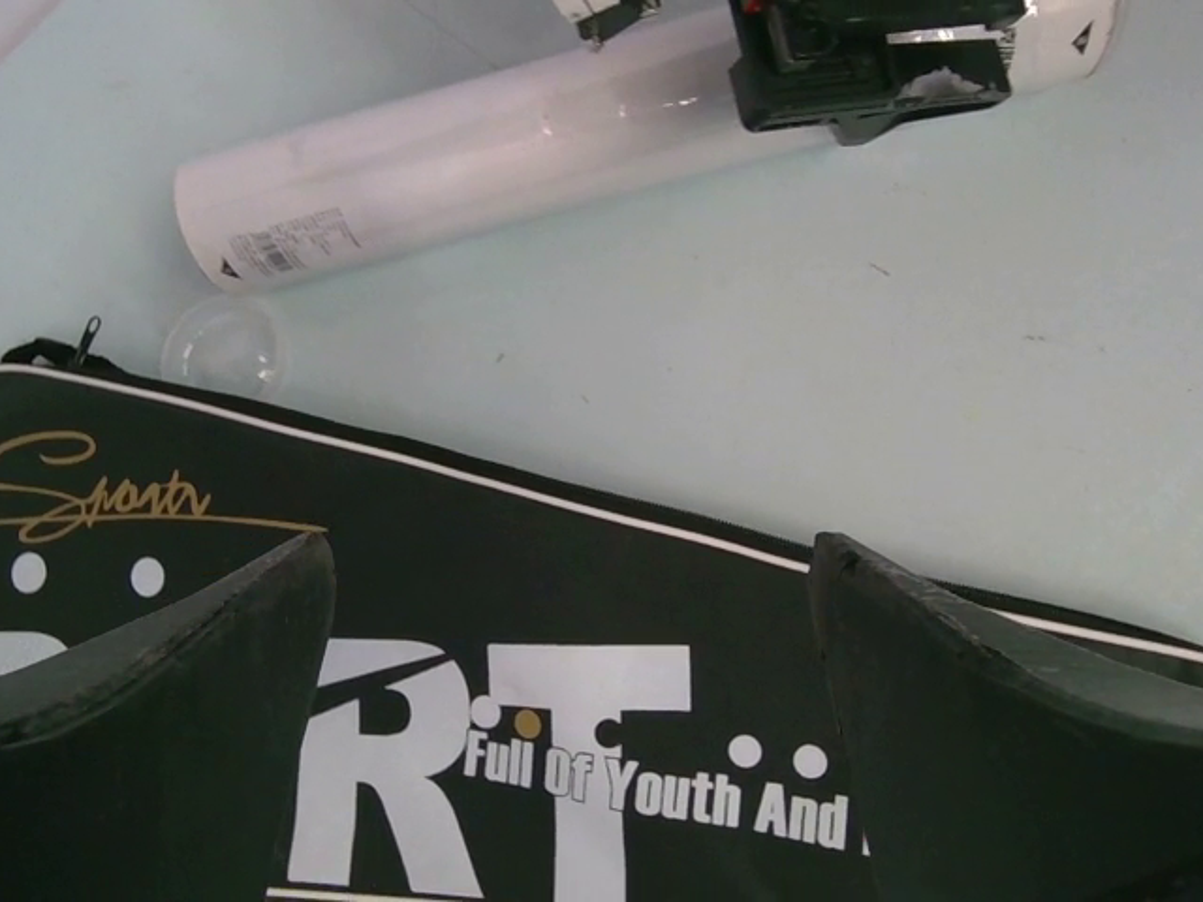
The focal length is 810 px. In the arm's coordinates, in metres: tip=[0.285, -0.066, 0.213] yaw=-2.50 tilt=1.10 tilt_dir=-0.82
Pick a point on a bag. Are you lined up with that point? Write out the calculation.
Bag: at (572, 746)
Going straight down, the gripper lands at: (670, 588)
Gap right in the picture ≈ -0.041 m
Gap up in the picture ≈ -0.062 m
Picture right, in the arm's axes = (cos(yaw), sin(yaw)) = (cos(-2.50), sin(-2.50)) = (-0.801, -0.598)
Picture up, in the arm's axes = (-sin(yaw), cos(yaw)) = (0.598, -0.801)
Move = gap right × picture right + gap up × picture up = -0.041 × (-0.801, -0.598) + (-0.062) × (0.598, -0.801) = (-0.004, 0.074) m
New position = tip + move = (0.285, -0.066) + (-0.004, 0.074) = (0.281, 0.008) m
Distance to move = √((-0.004)² + 0.074²) = 0.074 m
Lined up (within 0.02 m)? 0.074 ≥ 0.02, so no
